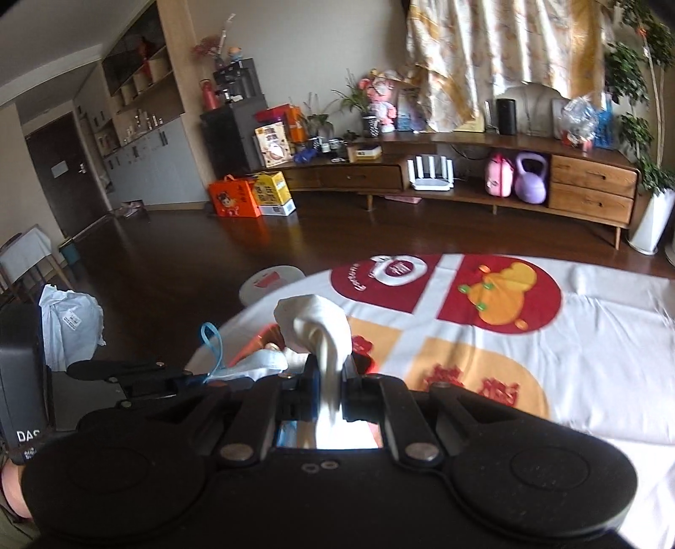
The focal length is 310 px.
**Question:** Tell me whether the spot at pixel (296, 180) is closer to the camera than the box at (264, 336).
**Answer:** No

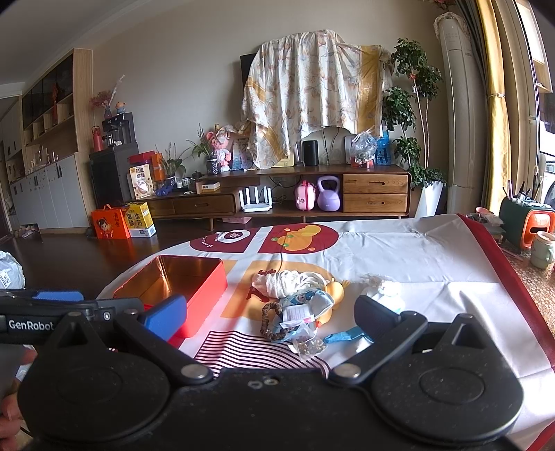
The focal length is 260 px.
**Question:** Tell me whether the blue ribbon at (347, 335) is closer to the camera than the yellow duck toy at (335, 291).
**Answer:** Yes

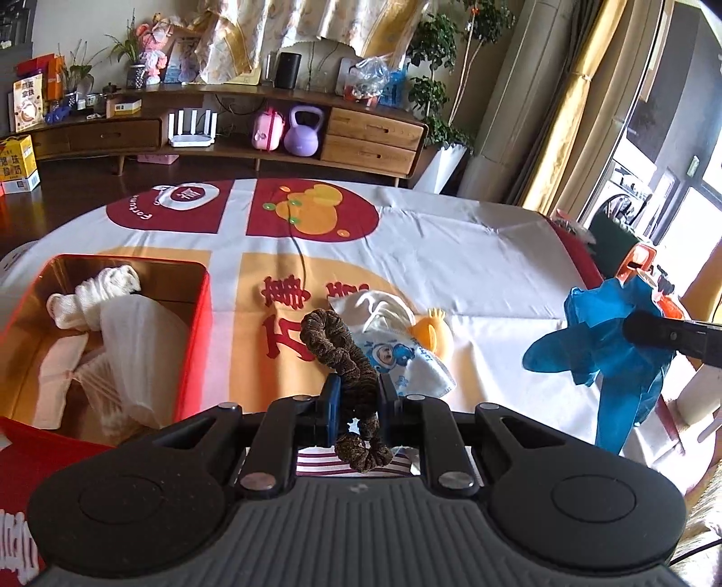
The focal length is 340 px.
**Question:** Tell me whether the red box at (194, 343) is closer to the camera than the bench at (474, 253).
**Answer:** Yes

